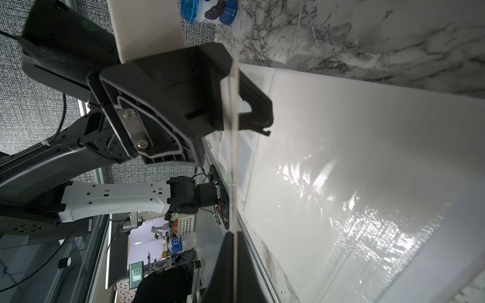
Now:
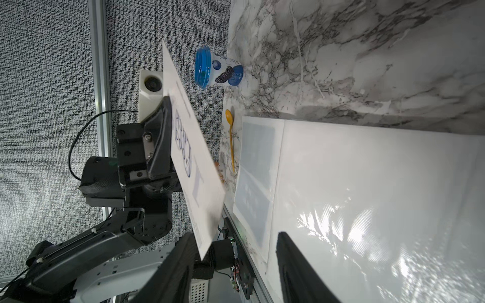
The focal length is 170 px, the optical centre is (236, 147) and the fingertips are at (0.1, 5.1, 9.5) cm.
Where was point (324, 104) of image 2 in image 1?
[317, 53]
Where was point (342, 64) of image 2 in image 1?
[343, 7]
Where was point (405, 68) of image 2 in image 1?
[403, 17]
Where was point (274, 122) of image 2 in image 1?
[264, 71]
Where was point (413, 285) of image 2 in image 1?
[356, 216]
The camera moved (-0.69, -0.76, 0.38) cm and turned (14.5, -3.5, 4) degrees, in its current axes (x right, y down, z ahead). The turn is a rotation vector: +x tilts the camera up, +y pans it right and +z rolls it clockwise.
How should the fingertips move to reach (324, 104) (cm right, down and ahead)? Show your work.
In image 1: (317, 53)
Lens distortion: small
Corrected for the turn = (317, 53) rotated by (-14.5, 3.5, -4) degrees = (316, 96)
Shift in x = 316 - 324 = -8 px, too small to triangulate
Depth: about 20.7 cm
Right of the camera: about 10.8 cm
Down from the camera: about -4.9 cm
Offset = (right, down, depth) - fingertips = (10.8, -4.9, 20.7) - (0.1, 5.1, 9.5) = (10.7, -10.0, 11.2) cm
Between the fingers? no
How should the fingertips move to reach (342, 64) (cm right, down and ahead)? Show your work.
In image 1: (343, 7)
Lens distortion: small, but non-square pixels can throw off triangulation
Depth: about 18.5 cm
Right of the camera: about 11.7 cm
Down from the camera: about -8.4 cm
Offset = (right, down, depth) - fingertips = (11.7, -8.4, 18.5) - (0.1, 5.1, 9.5) = (11.6, -13.5, 9.0) cm
Between the fingers? no
